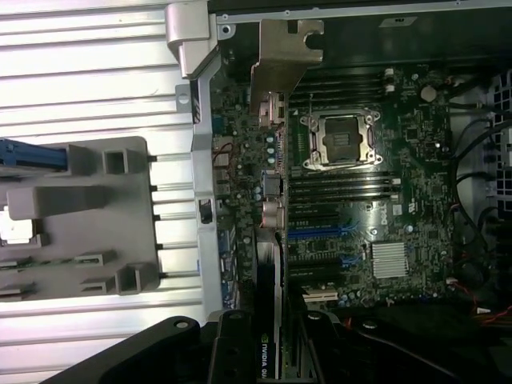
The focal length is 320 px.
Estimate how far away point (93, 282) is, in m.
0.403
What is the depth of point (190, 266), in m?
0.429
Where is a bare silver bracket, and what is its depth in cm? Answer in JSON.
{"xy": [190, 28], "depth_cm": 25.0}
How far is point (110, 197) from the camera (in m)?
0.419
